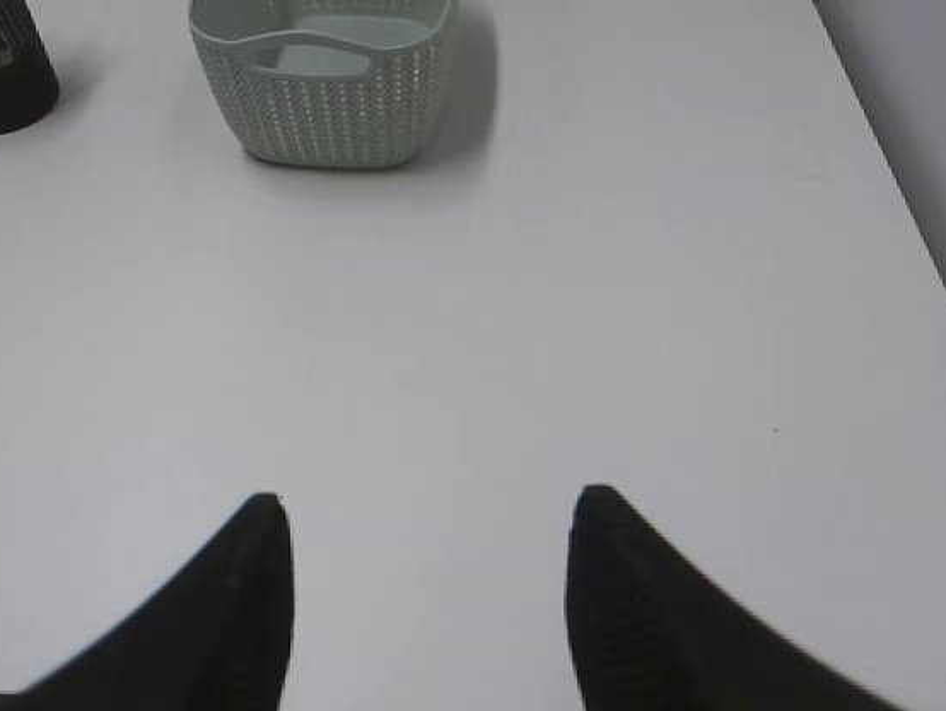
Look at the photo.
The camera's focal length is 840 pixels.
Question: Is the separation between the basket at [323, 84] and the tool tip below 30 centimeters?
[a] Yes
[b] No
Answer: b

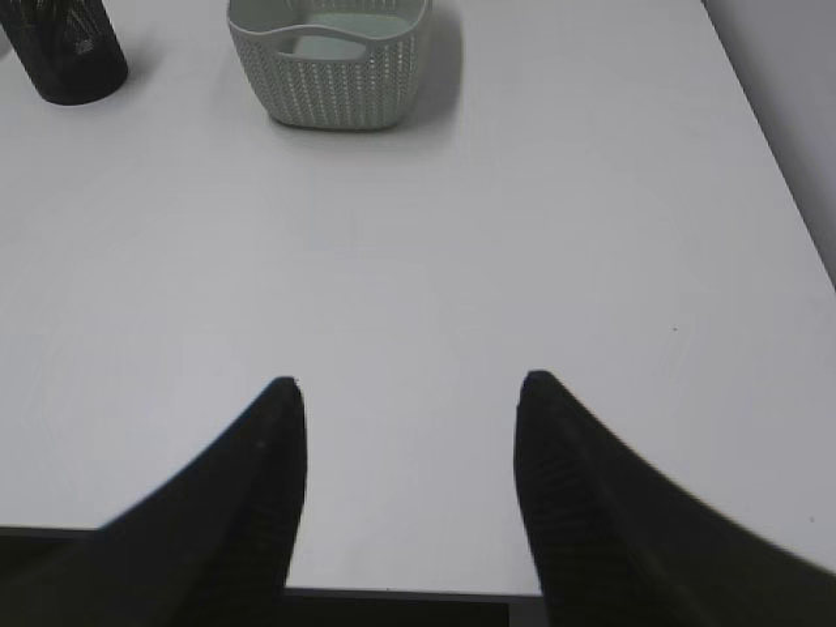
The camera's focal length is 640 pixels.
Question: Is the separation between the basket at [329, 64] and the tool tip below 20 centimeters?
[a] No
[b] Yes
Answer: a

